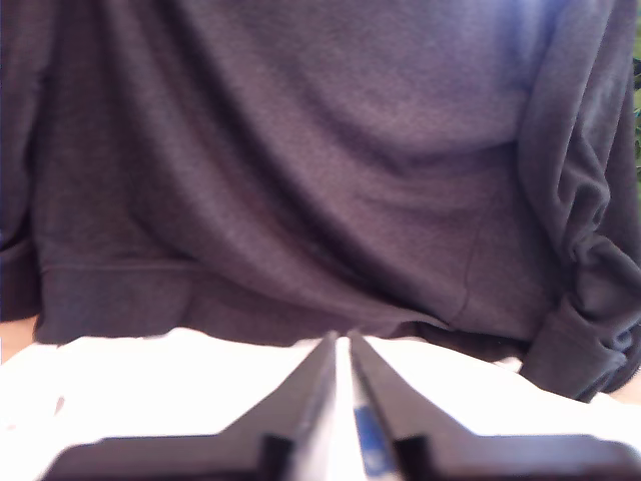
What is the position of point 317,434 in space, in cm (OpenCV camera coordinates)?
(-0.1, 4.1, 9.6)

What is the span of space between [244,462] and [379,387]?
0.154 ft

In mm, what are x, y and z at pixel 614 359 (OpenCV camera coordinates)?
(331, 137, 518)

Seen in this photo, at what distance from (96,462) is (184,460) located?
0.42 inches

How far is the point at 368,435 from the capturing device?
0.318 feet

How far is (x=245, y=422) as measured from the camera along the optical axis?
0.084 meters

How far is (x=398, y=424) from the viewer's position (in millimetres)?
81

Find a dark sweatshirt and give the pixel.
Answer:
[299,169]

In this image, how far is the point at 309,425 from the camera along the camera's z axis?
3.39 inches

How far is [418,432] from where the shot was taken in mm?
78

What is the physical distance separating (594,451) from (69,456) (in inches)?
2.50

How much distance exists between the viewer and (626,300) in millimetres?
521

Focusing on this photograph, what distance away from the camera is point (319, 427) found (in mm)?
98

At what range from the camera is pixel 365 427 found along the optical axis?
0.100m
